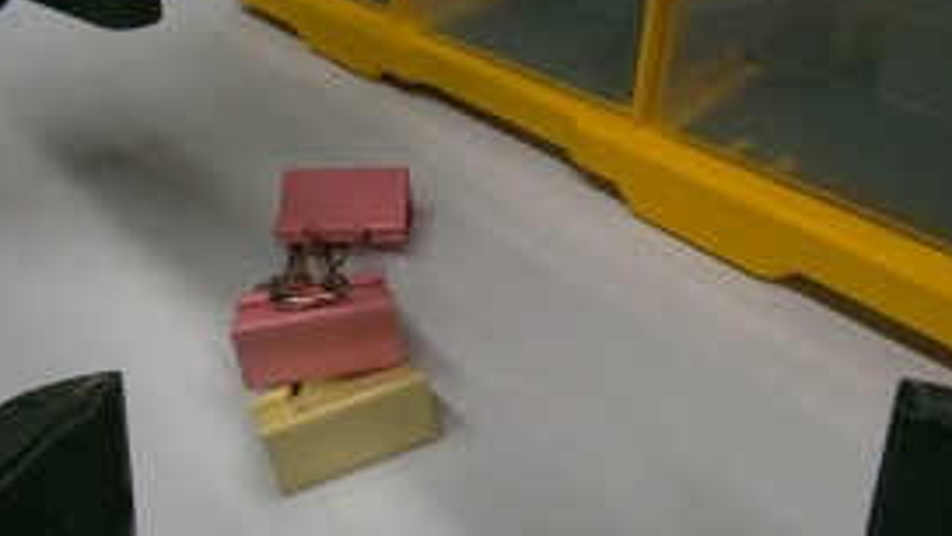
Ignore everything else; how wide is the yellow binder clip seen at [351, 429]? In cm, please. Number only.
2.2

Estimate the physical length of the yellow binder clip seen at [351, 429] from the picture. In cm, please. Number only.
4.2

